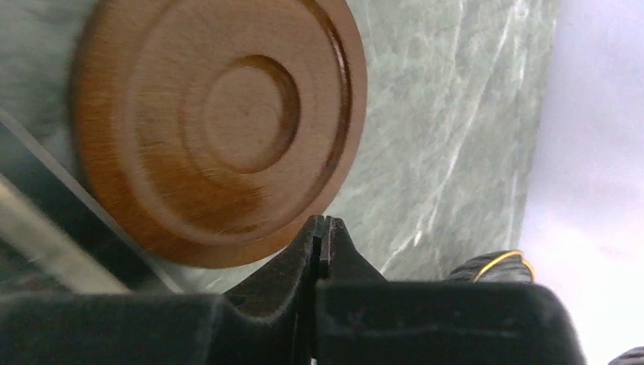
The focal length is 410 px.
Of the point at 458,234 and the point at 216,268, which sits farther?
the point at 458,234

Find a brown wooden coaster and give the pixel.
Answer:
(218, 103)

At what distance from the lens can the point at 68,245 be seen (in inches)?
4.50

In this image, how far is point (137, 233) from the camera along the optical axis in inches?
4.98

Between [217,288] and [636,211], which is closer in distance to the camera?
[217,288]

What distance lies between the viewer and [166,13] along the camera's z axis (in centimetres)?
11.4

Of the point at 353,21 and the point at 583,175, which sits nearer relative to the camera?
the point at 353,21

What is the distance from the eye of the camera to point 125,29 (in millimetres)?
109

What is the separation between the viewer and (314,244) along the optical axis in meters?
0.11

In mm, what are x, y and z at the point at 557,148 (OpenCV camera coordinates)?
(250, -36, 421)

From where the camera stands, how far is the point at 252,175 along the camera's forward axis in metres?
0.15

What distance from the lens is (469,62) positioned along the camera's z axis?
0.25m

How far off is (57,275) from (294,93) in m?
0.09

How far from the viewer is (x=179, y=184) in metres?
0.13

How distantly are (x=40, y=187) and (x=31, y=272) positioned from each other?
0.03 metres

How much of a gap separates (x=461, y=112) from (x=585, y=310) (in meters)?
0.36

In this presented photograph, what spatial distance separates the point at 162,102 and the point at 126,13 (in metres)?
0.03

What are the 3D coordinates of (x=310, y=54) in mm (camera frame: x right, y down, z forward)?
(-4, -47, 151)
